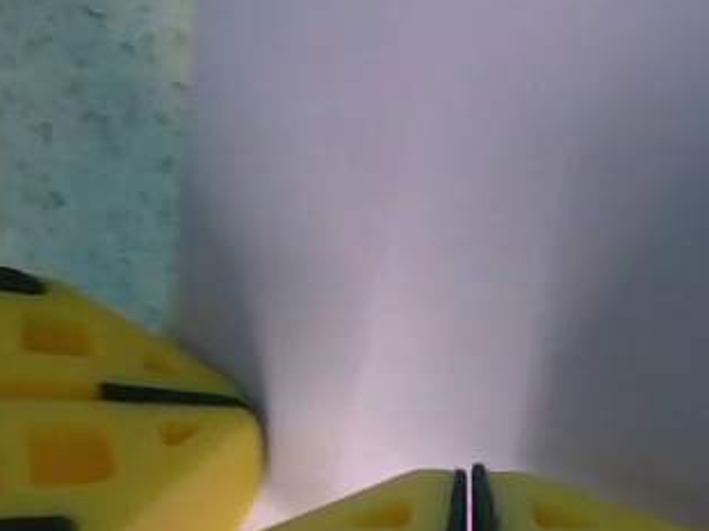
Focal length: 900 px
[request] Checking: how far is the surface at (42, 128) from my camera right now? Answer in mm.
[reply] 160 millimetres.
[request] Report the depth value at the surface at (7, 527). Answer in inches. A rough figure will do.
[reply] 4 inches.
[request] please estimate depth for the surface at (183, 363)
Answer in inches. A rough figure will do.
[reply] 5 inches.
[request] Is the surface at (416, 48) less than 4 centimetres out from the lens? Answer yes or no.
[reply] No.
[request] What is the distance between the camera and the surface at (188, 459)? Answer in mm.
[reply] 118 millimetres.
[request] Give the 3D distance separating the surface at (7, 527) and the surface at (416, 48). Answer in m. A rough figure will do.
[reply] 0.07 metres.
